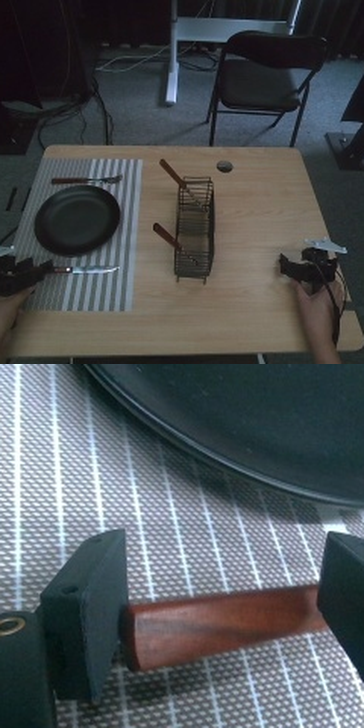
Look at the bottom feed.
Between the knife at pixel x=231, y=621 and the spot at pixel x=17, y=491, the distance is 8.1 cm.
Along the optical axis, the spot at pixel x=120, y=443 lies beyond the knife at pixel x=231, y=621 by 3.6 cm.
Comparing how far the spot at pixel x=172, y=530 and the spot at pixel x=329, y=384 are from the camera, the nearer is the spot at pixel x=172, y=530.
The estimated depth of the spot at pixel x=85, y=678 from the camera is 7.0 cm.
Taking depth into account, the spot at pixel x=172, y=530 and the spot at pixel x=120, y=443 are 4.2 cm apart.
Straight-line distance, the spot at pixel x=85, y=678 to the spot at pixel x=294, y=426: 14.1 cm.
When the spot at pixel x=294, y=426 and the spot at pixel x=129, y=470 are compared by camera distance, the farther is the spot at pixel x=294, y=426.
